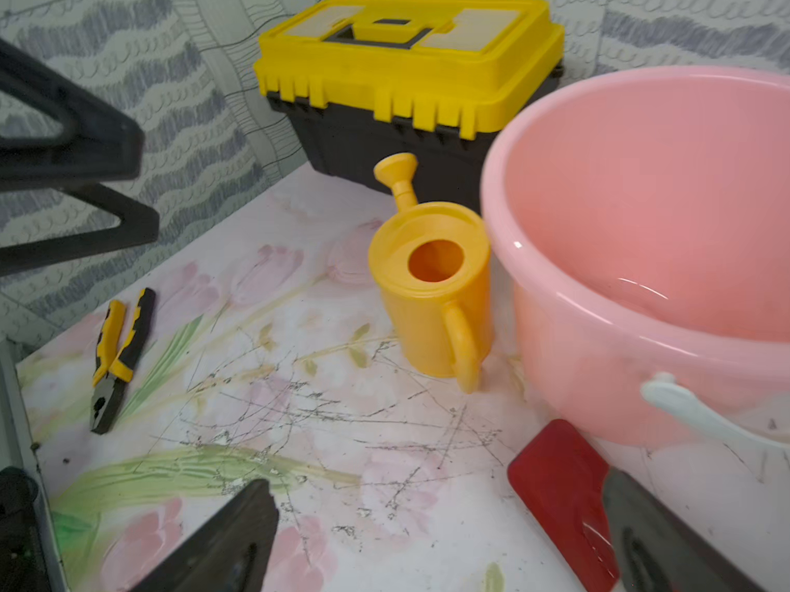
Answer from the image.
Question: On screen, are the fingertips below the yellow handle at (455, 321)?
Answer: yes

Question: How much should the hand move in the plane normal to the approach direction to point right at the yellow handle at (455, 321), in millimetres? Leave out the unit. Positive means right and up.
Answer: 12, -33

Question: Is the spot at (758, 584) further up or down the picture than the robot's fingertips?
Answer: down

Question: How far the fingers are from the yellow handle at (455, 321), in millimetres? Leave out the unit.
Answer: 147

